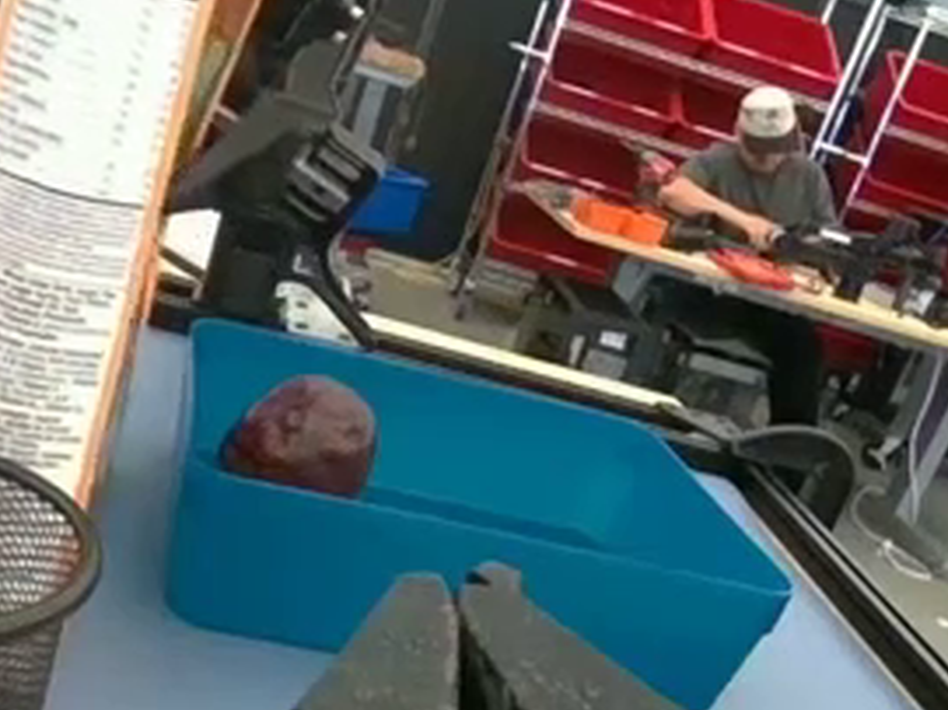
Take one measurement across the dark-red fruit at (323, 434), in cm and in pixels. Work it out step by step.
Actual size ≈ 6.4 cm
Endpoints: (243, 417), (376, 446)
Apparent size = sqrt((376 - 243)^2 + (446 - 417)^2) = 136 px
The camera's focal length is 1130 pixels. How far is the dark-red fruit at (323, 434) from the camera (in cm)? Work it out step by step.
Distance = focal length * actual size / apparent size = 1130 * 6.4 / 136 = 53.2 cm
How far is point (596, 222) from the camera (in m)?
3.074
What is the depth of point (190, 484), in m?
0.413
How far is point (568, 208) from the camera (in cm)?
317.2
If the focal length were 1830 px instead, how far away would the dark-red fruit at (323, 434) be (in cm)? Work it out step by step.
Distance = focal length * actual size / apparent size = 1830 * 6.4 / 136 = 86.1 cm
